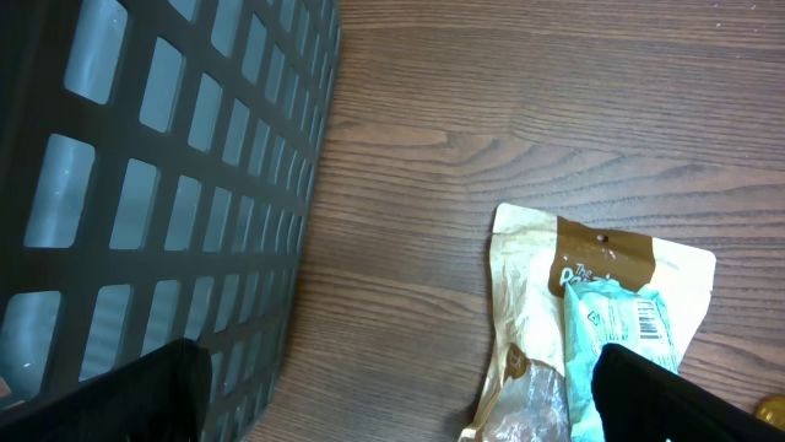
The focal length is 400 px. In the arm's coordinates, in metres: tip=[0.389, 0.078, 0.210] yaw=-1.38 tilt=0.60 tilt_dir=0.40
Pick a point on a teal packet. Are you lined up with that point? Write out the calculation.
Teal packet: pixel (615, 314)
Where the gripper would land, going straight down: (431, 301)
Error right in the picture: about 0.117 m
Error up in the picture: about -0.003 m
Picture right, in the arm's axes = (cos(yaw), sin(yaw)) = (cos(-1.38), sin(-1.38)) = (0.190, -0.982)
Picture up, in the arm's axes = (-sin(yaw), cos(yaw)) = (0.982, 0.190)
Move = error right * picture right + error up * picture up = 0.117 * (0.190, -0.982) + (-0.003) * (0.982, 0.190) = (0.019, -0.115) m
New position = tip + move = (0.389, 0.078) + (0.019, -0.115) = (0.408, -0.037) m
Length of the move = sqrt(0.019^2 + (-0.115)^2) = 0.117 m
Lined up (within 0.02 m)? 0.117 >= 0.02, so no
